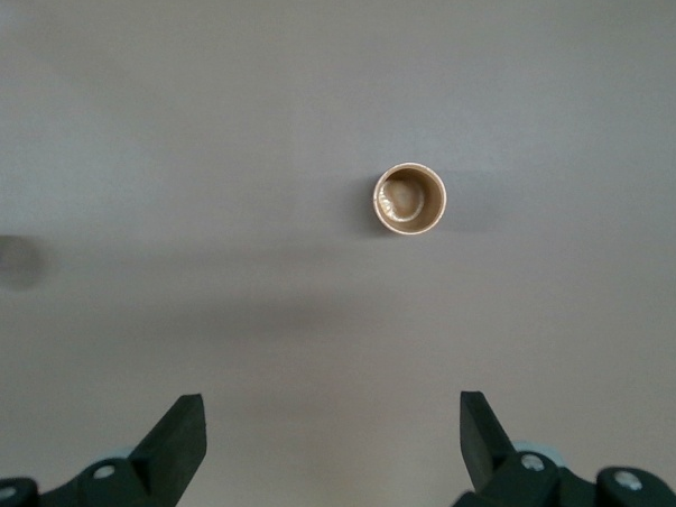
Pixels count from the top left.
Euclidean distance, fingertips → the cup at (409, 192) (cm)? 43 centimetres
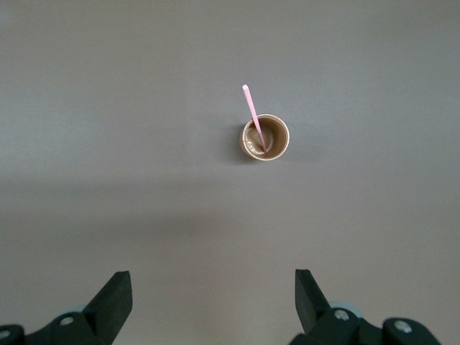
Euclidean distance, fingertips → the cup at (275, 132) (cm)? 40 centimetres
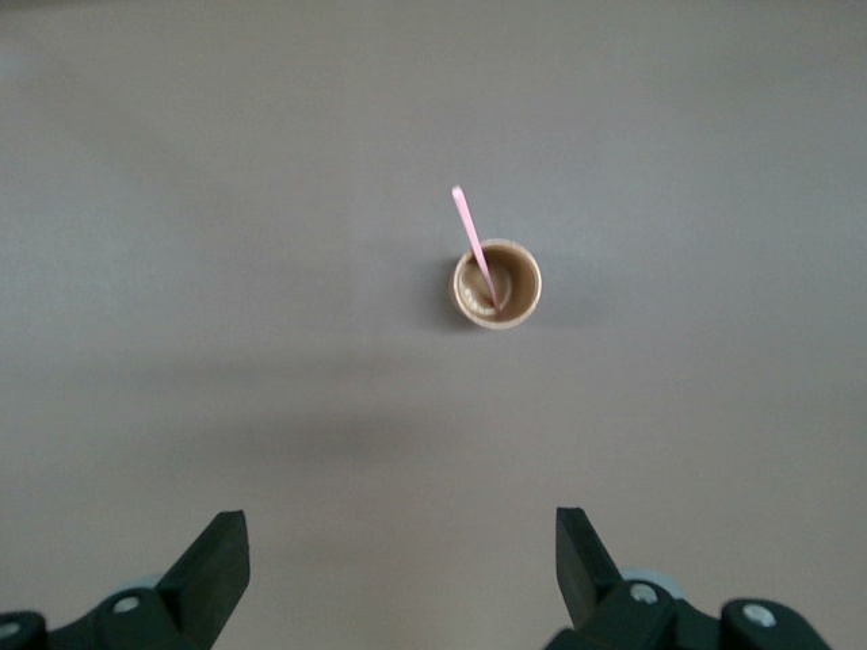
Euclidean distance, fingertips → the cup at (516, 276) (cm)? 40 centimetres
